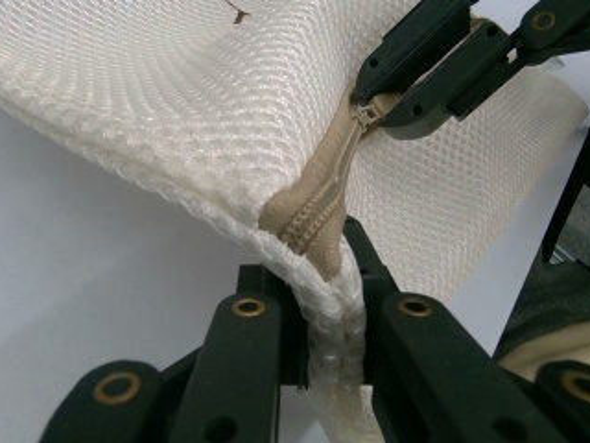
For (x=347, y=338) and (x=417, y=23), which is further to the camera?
(x=417, y=23)

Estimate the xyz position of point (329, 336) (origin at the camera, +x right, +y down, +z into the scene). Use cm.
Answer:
(0.6, 2.2, 7.6)

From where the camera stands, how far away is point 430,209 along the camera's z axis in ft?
0.59

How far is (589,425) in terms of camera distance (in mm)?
50

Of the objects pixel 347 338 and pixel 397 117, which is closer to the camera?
pixel 347 338

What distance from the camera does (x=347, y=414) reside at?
8.5cm

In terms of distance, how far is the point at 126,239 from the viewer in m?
0.13

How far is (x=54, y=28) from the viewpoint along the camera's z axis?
5.24 inches

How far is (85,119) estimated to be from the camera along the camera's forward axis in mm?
88

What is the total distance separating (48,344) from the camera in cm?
10.7

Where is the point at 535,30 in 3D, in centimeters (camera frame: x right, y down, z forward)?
(6.4, -5.1, 11.1)

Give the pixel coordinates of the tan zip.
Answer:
(332,191)

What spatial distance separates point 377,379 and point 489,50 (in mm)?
94

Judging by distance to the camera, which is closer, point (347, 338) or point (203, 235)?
point (347, 338)

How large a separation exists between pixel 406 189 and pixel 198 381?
145 mm

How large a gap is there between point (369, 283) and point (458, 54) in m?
0.08

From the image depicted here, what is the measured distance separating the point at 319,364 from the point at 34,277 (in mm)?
89

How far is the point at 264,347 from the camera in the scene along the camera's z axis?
5.8cm
